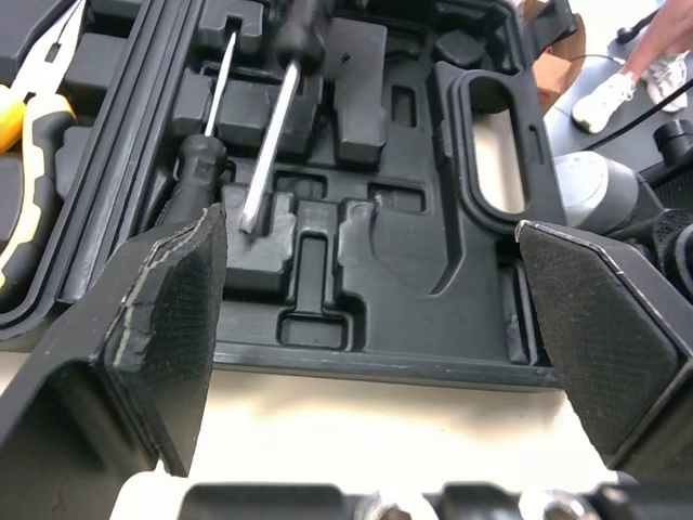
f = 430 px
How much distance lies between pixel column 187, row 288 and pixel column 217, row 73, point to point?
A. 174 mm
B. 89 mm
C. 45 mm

A. 174 mm

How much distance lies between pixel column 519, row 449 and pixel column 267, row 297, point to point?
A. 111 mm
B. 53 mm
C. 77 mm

A. 111 mm

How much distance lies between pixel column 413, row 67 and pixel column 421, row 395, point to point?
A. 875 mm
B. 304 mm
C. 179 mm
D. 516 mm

C. 179 mm

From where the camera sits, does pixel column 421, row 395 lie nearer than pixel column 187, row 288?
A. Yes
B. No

B. No

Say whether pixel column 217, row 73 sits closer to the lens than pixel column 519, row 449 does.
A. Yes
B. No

B. No

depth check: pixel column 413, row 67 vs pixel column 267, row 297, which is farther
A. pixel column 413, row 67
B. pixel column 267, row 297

A. pixel column 413, row 67

